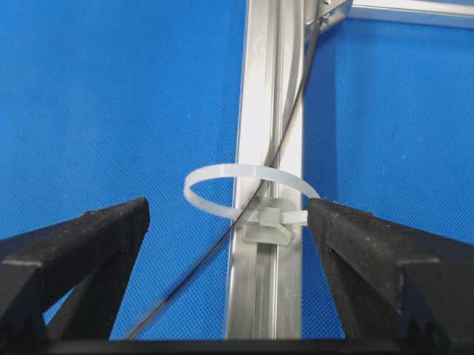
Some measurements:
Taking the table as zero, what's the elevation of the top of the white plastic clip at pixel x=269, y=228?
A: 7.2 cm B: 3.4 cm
B
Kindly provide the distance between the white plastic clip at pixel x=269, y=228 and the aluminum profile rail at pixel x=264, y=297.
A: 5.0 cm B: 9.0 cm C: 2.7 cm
C
